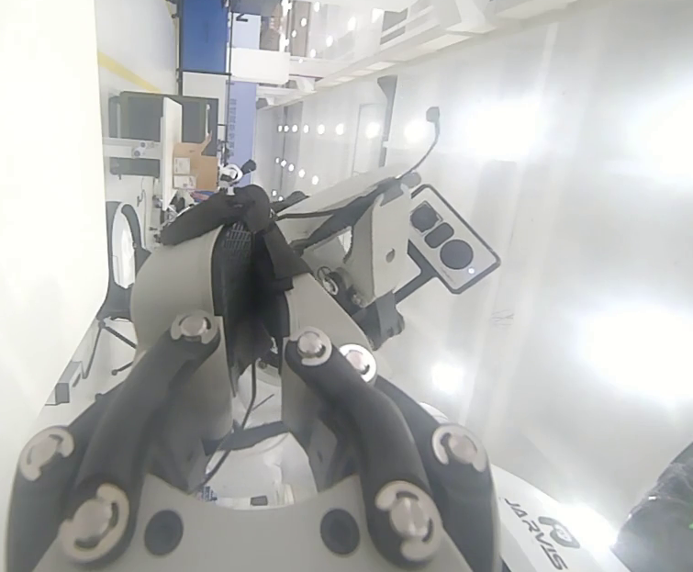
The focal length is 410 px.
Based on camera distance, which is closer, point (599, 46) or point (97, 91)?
point (97, 91)

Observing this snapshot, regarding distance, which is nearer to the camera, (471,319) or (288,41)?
(471,319)

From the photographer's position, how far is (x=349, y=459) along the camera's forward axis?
82mm

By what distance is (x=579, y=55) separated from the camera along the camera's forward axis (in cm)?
433.9

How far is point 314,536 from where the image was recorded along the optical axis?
6.7 centimetres

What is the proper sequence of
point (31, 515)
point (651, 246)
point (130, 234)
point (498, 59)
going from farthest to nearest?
point (498, 59) > point (651, 246) > point (130, 234) > point (31, 515)

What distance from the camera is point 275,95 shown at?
6.307 meters

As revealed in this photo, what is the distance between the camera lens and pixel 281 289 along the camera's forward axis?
4.50 inches

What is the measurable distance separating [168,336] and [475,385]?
18.583 feet

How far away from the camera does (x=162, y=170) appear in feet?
6.701

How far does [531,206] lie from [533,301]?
1.006m

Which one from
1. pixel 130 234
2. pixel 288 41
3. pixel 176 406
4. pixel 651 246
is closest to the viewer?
pixel 176 406

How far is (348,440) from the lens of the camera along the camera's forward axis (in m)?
0.082

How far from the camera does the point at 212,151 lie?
268.3 cm

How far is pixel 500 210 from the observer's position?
5.067 meters

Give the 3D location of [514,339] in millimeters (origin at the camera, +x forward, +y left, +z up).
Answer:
(5031, -1706, -522)

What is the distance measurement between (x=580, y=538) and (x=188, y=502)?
0.531 meters

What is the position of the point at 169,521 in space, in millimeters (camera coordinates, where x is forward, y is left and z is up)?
(64, 29, -37)

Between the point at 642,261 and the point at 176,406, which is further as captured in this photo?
the point at 642,261

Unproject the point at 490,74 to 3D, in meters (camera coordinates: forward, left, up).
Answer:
(5.119, -1.641, 2.572)

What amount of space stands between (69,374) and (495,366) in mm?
4439

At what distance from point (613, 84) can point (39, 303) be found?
16.211 ft

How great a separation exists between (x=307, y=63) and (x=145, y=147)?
5108mm
